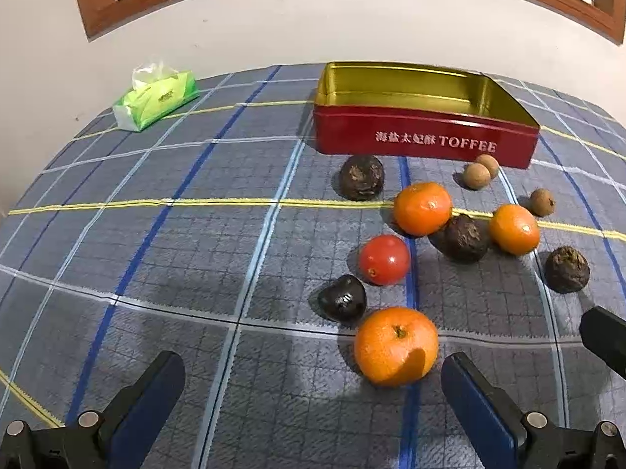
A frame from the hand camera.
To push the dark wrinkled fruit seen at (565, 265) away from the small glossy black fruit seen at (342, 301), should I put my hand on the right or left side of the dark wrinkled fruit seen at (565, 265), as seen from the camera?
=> Left.
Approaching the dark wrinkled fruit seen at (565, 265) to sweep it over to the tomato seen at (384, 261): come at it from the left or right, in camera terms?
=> Right.
